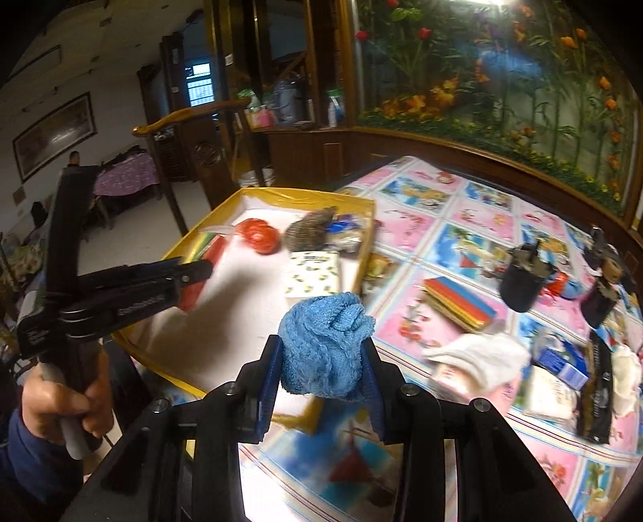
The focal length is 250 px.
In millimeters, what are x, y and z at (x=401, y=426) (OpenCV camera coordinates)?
(26, 46, 63)

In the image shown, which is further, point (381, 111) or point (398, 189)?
point (381, 111)

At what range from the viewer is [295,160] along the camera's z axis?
156.5 cm

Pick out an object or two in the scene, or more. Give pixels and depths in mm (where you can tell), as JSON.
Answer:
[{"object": "dark packet", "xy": [599, 398]}, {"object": "bunched blue cloth", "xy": [326, 345], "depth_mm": 101}, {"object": "white cloth", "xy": [478, 357], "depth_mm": 151}, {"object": "tablecloth", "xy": [454, 217], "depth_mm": 394}]

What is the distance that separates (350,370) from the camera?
0.314ft

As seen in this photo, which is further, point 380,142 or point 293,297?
point 380,142

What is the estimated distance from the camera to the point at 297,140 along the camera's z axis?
1443 mm

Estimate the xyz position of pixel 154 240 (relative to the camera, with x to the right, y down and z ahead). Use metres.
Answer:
(-1.592, -0.359, 2.010)

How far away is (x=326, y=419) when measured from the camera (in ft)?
0.572

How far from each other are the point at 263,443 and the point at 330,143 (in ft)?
5.214

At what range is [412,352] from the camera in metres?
0.214

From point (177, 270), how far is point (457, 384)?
0.779ft

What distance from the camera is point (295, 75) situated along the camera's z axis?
1.435m

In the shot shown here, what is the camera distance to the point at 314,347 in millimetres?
99

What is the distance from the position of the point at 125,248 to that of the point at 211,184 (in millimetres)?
1985

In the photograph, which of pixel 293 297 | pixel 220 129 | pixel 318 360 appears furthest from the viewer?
pixel 220 129

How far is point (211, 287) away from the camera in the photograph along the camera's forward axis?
28.8cm

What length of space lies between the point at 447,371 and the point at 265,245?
0.827 feet
